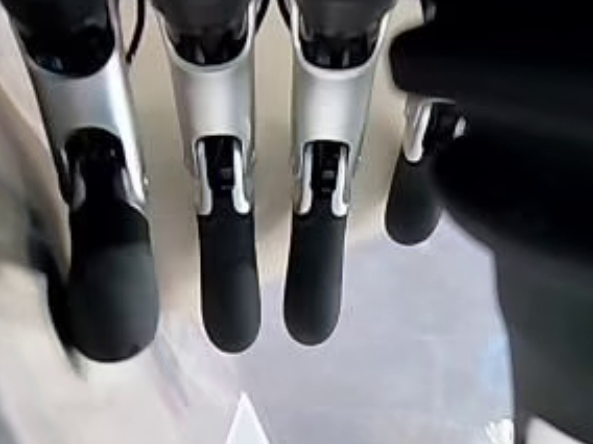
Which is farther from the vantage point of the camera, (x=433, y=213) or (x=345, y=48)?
(x=433, y=213)

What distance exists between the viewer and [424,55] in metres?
0.06

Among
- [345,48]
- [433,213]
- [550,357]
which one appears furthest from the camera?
[433,213]

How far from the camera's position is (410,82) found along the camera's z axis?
0.229 ft

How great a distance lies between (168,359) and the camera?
0.530 feet

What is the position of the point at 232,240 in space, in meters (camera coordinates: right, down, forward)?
(-0.015, 0.005, 0.152)

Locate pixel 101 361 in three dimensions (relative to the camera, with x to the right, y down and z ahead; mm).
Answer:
(-28, 20, 91)

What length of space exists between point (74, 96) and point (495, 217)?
0.266ft

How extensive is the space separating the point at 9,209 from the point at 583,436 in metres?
0.08

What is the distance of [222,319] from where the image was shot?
15.8 centimetres

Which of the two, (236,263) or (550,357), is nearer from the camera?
(550,357)

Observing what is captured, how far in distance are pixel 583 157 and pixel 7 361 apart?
2.64 inches

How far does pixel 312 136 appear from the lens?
4.79 inches

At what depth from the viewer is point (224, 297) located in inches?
6.16

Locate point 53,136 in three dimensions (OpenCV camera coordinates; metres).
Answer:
(-0.036, -0.012, 0.101)

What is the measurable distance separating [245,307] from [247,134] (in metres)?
0.04

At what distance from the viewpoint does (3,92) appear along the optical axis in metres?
0.11

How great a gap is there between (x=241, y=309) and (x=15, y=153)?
0.07 m

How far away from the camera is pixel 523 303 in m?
0.07

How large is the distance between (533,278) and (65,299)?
7.2 cm

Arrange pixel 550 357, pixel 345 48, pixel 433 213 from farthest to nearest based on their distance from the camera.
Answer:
pixel 433 213 → pixel 345 48 → pixel 550 357

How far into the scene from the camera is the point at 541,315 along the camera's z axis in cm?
6.7
